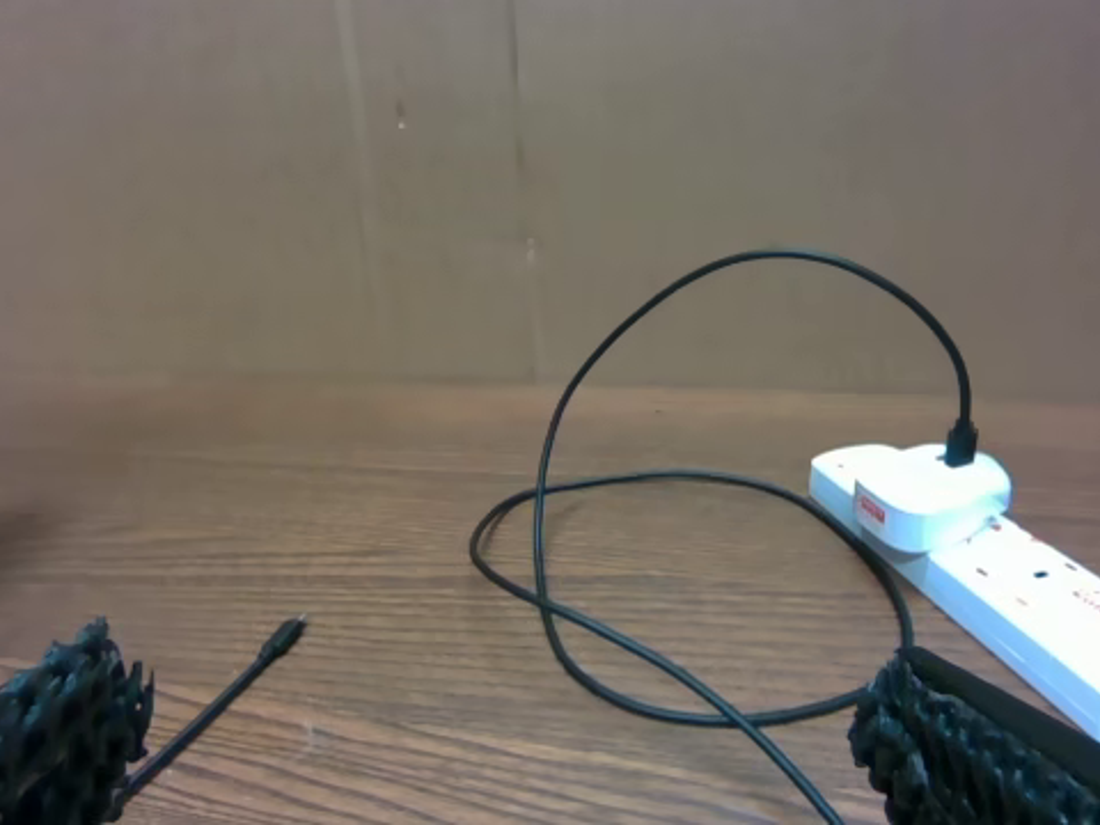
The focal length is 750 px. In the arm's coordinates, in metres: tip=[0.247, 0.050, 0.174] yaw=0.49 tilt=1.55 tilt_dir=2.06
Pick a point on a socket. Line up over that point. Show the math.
Socket: pixel (1020, 583)
Going straight down, the gripper lands: below the image
Offset right in the image ≈ 0.216 m
Offset up in the image ≈ 0.201 m
Image right, in the arm's axes = (cos(yaw), sin(yaw)) = (cos(0.49), sin(0.49)) = (0.882, 0.471)
Image up, in the arm's axes = (-sin(yaw), cos(yaw)) = (-0.471, 0.882)
Move = offset right × image right + offset up × image up = 0.216 × (0.882, 0.471) + 0.201 × (-0.471, 0.882) = (0.096, 0.279) m
Goal = tip + move = (0.247, 0.050) + (0.096, 0.279) = (0.343, 0.329) m
Length of the move = √(0.096² + 0.279²) = 0.295 m
Lined up to begin with (within 0.02 m)? 0.295 ≥ 0.02, so no
